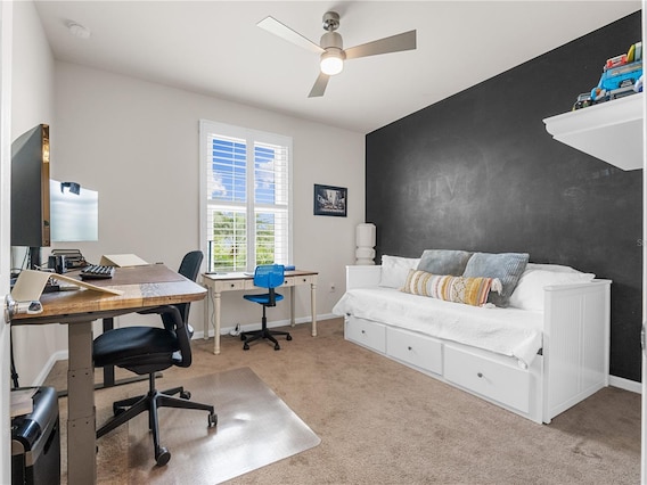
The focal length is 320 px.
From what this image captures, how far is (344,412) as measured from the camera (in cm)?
202

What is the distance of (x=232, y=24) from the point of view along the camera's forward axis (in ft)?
7.88

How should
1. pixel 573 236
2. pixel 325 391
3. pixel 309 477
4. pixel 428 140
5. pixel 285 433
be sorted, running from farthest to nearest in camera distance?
pixel 428 140 > pixel 573 236 > pixel 325 391 > pixel 285 433 > pixel 309 477

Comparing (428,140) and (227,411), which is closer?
(227,411)

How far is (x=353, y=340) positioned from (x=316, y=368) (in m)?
0.79

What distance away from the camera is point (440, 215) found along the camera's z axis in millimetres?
3773

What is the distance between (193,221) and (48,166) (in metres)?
2.39

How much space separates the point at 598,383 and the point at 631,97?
237 centimetres

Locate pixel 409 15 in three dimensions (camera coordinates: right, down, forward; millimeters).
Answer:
(616, -1642, 2335)

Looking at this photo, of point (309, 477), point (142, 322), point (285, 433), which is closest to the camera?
point (309, 477)

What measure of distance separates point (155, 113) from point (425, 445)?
3.66 meters

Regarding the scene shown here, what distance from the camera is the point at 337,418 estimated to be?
195cm

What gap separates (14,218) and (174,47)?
6.97ft

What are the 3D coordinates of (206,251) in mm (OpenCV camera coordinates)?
(-1312, 96, 3531)

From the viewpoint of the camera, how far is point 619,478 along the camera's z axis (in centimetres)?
150

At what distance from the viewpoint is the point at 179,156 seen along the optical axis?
11.1ft

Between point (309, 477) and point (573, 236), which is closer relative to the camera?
point (309, 477)

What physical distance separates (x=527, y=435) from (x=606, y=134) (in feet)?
5.27

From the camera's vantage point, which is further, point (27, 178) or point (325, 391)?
point (325, 391)

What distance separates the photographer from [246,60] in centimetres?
287

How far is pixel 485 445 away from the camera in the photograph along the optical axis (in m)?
1.73

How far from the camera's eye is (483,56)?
2.86m

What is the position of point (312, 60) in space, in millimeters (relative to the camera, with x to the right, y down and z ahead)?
(-104, -1637, 2881)
